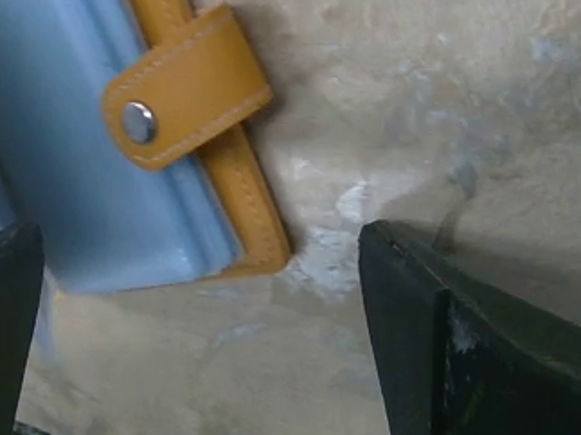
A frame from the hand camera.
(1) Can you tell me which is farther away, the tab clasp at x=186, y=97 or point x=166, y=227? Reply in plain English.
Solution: Looking at the tab clasp at x=186, y=97 and point x=166, y=227, the one further back is point x=166, y=227.
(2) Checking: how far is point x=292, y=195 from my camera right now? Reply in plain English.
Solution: The range from the camera to point x=292, y=195 is 16.1 cm.
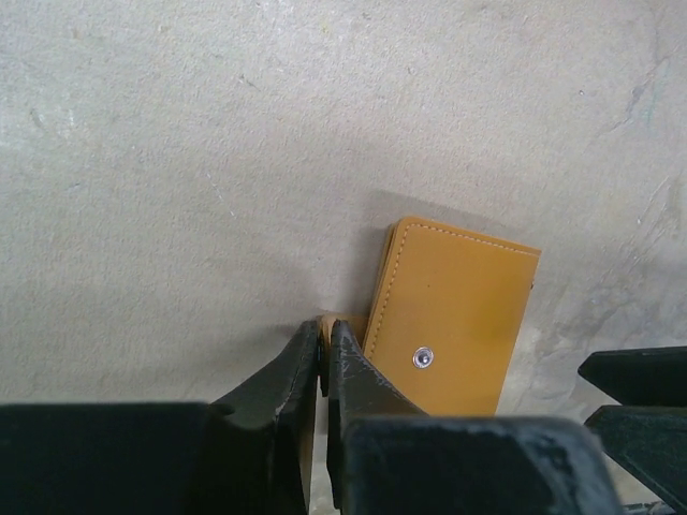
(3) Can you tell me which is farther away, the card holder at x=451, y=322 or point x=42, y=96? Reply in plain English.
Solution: Looking at the card holder at x=451, y=322 and point x=42, y=96, the one further back is the card holder at x=451, y=322.
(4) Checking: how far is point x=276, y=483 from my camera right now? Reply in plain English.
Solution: The range from the camera to point x=276, y=483 is 5.5 cm.
